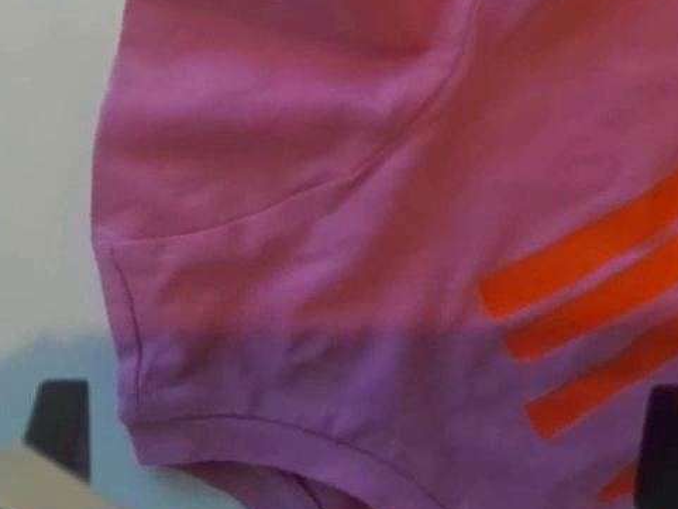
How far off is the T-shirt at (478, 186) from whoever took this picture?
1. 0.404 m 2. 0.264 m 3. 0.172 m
2
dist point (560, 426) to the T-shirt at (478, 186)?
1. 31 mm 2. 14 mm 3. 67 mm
3
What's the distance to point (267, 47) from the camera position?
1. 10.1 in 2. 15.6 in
1
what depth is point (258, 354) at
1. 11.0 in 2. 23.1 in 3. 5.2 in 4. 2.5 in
1
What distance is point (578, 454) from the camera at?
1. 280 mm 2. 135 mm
1
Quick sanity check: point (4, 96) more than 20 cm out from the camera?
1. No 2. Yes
2
